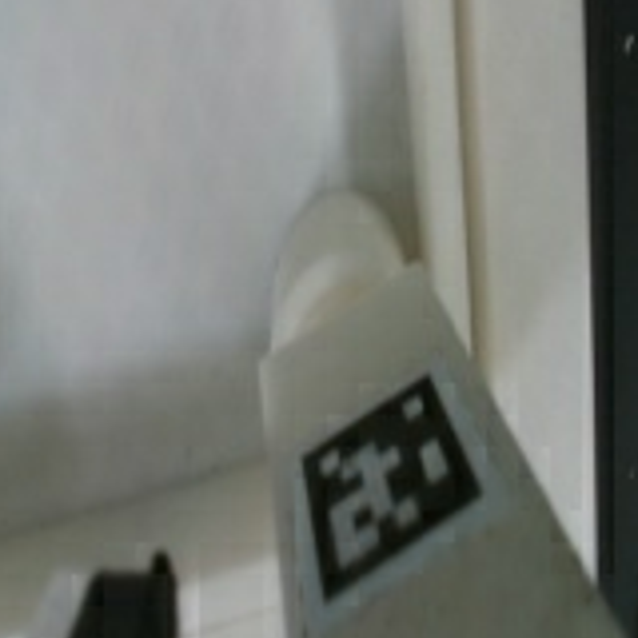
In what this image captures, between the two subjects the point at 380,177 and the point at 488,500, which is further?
the point at 380,177

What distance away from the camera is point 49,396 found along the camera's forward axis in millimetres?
151

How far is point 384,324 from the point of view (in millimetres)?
102

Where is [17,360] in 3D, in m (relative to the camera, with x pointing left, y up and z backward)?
(0.068, -0.005, -0.149)

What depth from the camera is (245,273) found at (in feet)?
0.477

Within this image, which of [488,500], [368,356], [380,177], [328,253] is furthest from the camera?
[380,177]

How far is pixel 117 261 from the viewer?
14.5cm

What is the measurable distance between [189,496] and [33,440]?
0.036m

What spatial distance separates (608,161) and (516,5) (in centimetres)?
5.0

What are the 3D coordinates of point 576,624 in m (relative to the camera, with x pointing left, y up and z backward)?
(-0.026, -0.017, -0.062)

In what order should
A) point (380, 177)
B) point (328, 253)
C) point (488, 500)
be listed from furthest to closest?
1. point (380, 177)
2. point (328, 253)
3. point (488, 500)

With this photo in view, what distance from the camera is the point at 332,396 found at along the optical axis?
0.096 m

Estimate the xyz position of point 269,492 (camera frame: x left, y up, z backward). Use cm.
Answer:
(1.1, -2.2, -14.7)

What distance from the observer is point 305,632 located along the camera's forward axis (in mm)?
72

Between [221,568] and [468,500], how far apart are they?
0.074 meters

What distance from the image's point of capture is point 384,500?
0.261 feet

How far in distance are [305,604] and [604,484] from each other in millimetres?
117

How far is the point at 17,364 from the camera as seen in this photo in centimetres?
14.9

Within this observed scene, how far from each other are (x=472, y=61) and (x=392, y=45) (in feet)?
0.090

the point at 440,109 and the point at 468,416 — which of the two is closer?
the point at 468,416

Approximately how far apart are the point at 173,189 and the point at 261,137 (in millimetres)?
20

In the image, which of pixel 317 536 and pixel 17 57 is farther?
pixel 17 57

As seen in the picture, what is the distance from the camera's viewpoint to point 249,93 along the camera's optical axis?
13.7 cm
